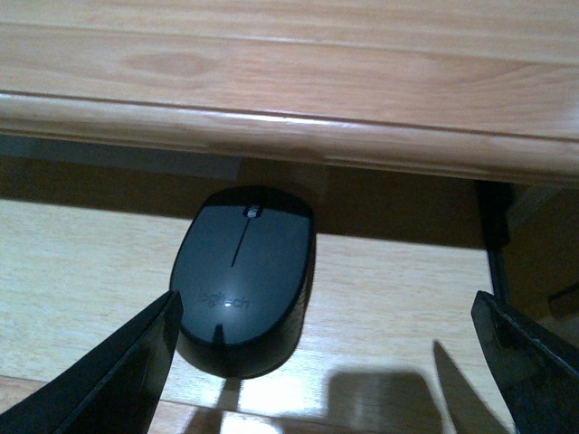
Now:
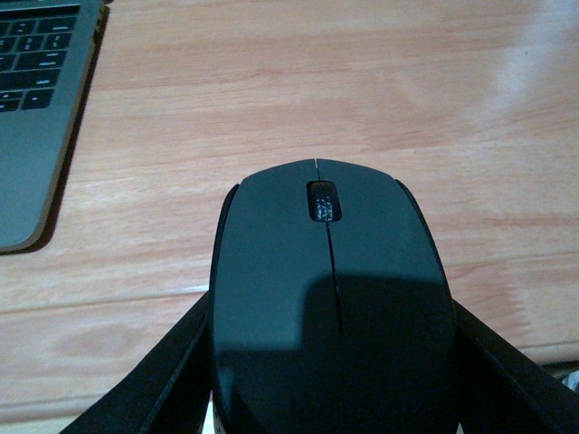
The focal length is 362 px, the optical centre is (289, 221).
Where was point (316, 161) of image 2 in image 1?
moved
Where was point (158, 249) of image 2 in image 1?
hidden
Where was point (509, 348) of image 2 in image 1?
on the gripper
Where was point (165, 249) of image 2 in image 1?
hidden
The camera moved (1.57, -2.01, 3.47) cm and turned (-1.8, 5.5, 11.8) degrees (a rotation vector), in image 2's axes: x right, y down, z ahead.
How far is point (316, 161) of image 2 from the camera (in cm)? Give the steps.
Same point in image 1: it moved, so can't triangulate
Depth ≈ 10.8 cm
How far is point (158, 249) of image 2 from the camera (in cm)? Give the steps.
Same point in image 1: hidden, so can't triangulate
Depth ≈ 17.1 cm
